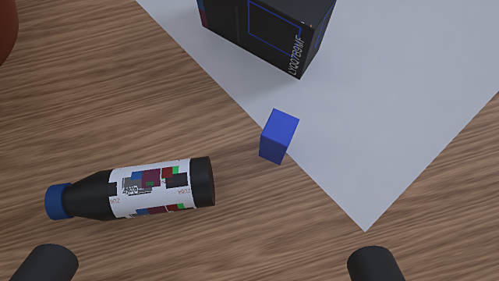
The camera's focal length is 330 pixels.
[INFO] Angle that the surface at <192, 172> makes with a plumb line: 75°
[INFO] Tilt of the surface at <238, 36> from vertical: 0°
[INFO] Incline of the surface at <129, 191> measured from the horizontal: 9°
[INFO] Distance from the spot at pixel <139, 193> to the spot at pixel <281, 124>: 124 mm
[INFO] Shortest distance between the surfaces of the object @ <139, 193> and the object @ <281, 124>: 44 mm
